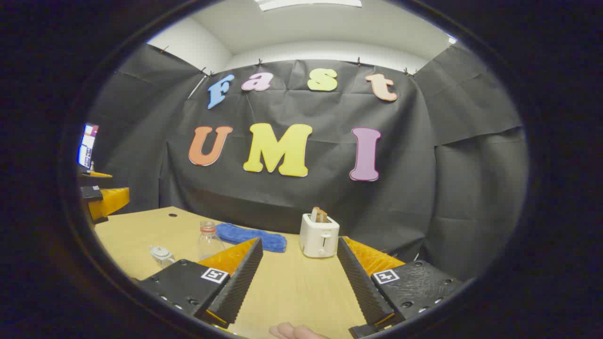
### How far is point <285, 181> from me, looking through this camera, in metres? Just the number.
0.757

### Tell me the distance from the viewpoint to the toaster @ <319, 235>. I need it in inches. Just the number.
19.1

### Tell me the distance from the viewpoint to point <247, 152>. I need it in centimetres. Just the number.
82.2

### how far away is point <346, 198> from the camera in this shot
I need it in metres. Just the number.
0.697

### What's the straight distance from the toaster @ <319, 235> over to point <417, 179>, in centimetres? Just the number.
55.5

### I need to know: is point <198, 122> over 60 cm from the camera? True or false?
True.

